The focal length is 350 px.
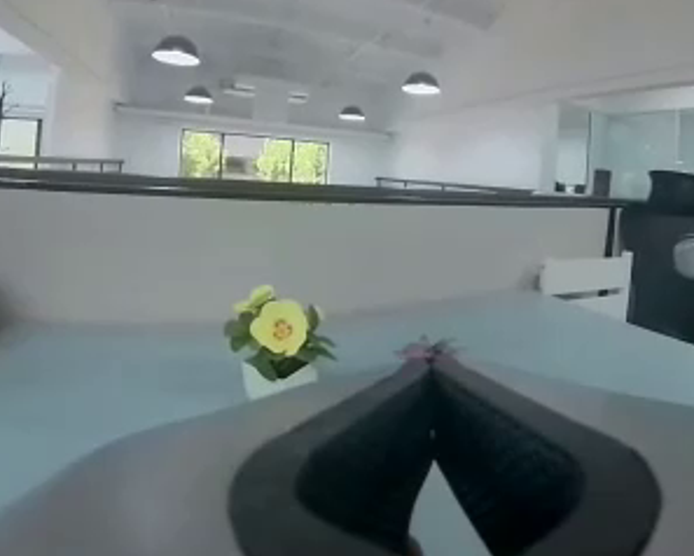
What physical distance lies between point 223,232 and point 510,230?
0.698m

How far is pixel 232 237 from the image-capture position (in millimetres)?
654

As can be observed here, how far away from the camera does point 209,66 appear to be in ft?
15.895

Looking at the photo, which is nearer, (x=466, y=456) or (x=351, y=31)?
(x=466, y=456)

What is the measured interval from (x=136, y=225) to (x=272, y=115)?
16.231 ft

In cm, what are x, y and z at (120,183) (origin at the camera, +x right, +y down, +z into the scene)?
(-40.7, -14.4, 58.1)

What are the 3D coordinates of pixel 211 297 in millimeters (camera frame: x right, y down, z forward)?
(-251, 43, 674)

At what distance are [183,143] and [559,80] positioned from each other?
17.277 feet

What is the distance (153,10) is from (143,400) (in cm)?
545.8

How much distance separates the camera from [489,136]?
4.328 metres

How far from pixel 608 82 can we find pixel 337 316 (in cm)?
383.3

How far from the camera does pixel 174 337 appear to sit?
0.616 metres

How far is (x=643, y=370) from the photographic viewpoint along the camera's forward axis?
47.9 centimetres

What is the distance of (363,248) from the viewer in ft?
2.444

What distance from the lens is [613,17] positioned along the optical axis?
7.490ft

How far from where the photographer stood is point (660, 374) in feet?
1.500

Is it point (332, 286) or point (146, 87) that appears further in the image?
point (146, 87)

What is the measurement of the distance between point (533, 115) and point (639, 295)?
3798mm

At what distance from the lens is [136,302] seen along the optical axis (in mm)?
633

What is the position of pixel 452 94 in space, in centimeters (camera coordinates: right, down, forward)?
(153.2, -273.2, 461.5)

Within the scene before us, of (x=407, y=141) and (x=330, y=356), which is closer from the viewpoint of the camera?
(x=330, y=356)

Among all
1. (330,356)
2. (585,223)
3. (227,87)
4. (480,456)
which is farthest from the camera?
(227,87)

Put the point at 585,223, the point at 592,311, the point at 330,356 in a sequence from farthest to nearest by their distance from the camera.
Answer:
the point at 585,223 > the point at 592,311 > the point at 330,356
